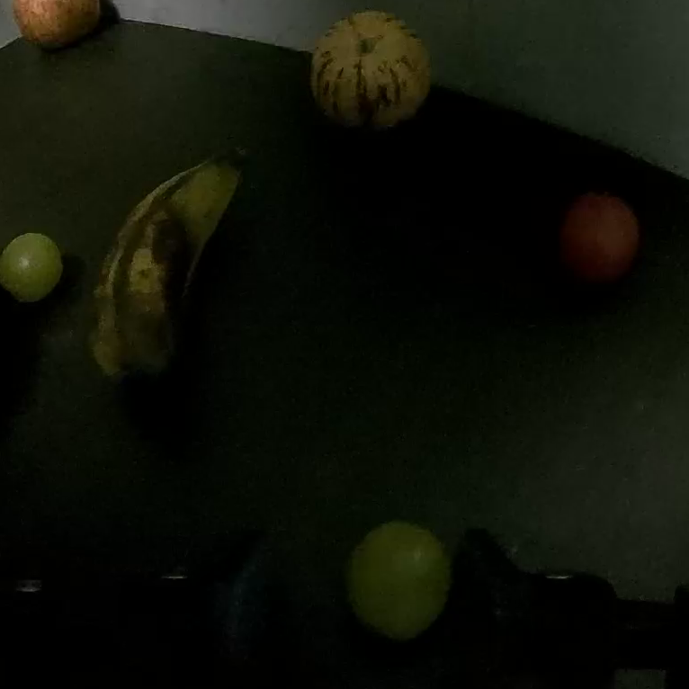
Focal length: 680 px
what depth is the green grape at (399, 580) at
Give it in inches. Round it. 6
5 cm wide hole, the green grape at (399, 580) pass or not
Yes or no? Yes.
